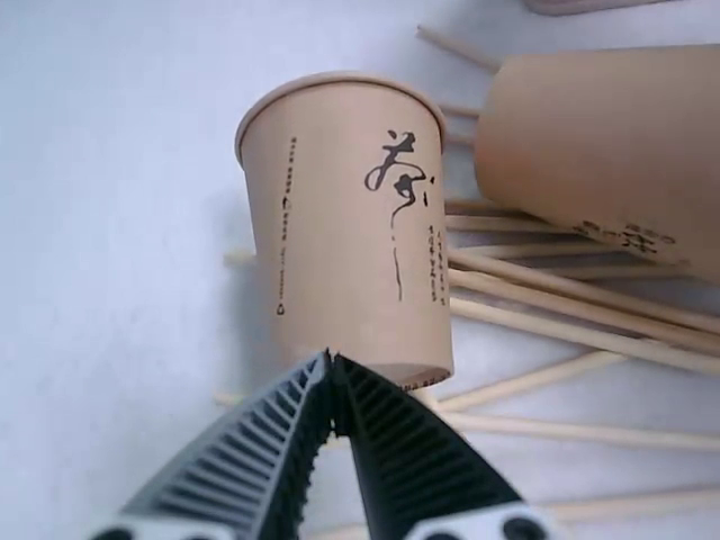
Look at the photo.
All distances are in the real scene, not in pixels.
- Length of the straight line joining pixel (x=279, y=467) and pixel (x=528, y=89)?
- around 11.9 centimetres
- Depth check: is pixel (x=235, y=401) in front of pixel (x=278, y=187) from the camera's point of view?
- no
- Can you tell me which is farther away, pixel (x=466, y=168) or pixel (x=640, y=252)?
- pixel (x=466, y=168)
